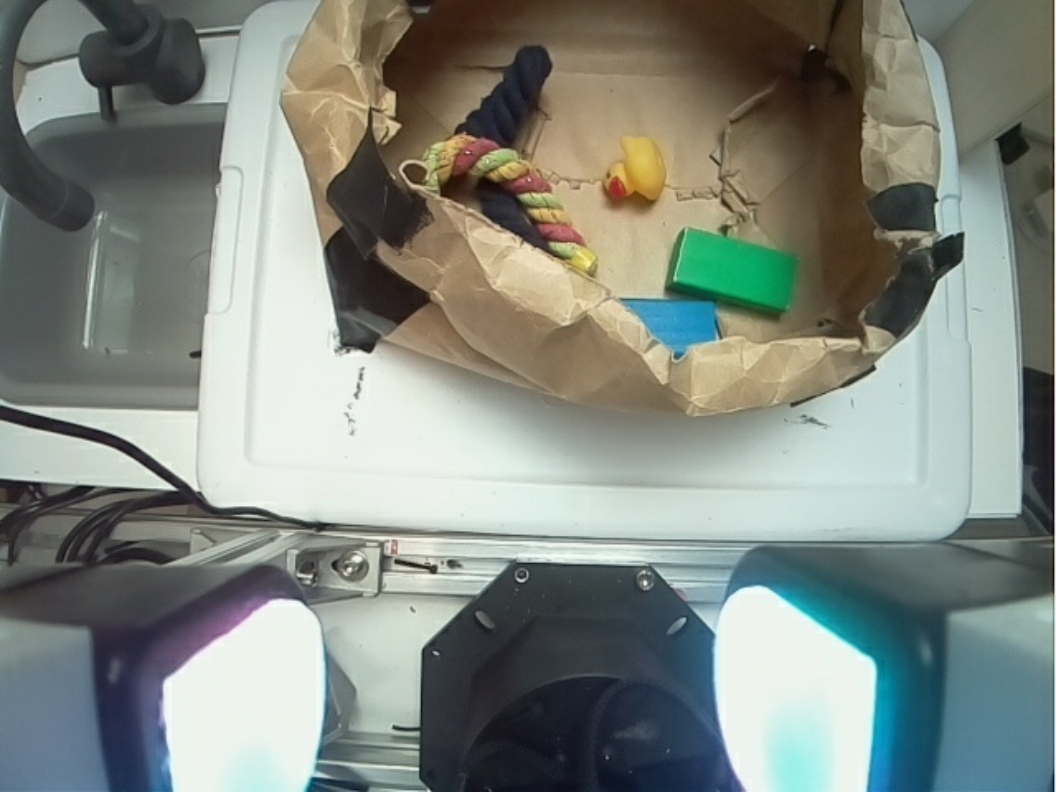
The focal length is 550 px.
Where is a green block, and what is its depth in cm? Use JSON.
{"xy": [735, 271], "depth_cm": 27.2}
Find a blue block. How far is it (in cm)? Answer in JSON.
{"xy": [674, 317], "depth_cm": 27.5}
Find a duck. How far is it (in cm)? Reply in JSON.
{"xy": [634, 167], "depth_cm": 27.3}
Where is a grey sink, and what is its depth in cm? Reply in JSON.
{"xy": [98, 281], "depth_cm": 34.8}
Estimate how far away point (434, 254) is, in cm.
18.1
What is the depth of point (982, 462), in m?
0.281
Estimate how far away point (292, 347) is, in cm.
29.0
